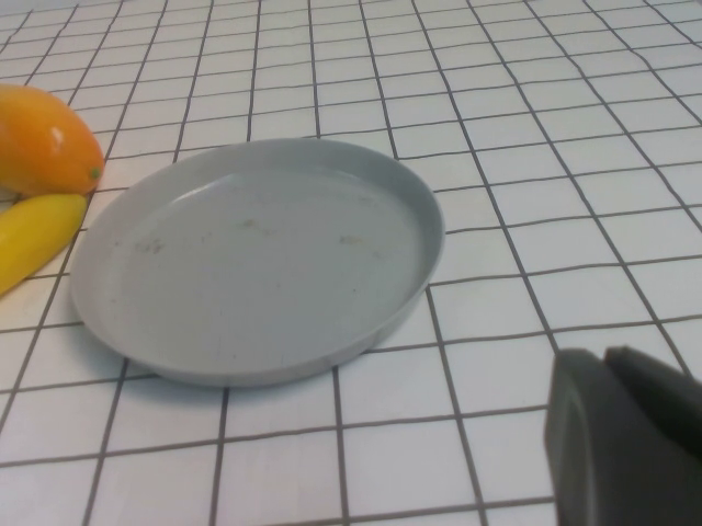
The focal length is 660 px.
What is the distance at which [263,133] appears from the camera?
460 millimetres

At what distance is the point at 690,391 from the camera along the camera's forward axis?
0.318 ft

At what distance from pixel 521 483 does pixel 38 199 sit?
0.995 feet

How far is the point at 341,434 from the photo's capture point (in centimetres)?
27.5

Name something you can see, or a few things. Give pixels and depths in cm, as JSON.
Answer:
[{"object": "grey plate", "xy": [416, 252], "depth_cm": 34.8}, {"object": "mango", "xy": [43, 137], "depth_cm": 38.3}]

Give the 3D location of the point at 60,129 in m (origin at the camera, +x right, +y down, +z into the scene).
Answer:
(-0.167, -0.086, 0.389)

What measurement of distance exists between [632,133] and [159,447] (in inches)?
13.21

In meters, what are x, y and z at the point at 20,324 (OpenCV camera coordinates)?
(-0.166, 0.024, 0.340)

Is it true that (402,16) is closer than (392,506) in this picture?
No

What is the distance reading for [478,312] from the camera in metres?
0.319

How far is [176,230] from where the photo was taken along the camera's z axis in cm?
38.1

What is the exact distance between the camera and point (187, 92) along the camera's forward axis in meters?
0.513

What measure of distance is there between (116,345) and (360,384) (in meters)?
0.114

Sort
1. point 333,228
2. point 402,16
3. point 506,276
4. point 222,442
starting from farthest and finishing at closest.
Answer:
point 402,16
point 333,228
point 506,276
point 222,442

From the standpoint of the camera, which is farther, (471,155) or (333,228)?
(471,155)

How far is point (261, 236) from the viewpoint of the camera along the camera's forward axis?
0.372m

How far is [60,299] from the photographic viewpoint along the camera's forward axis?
13.83 inches

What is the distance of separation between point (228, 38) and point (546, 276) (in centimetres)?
38.2
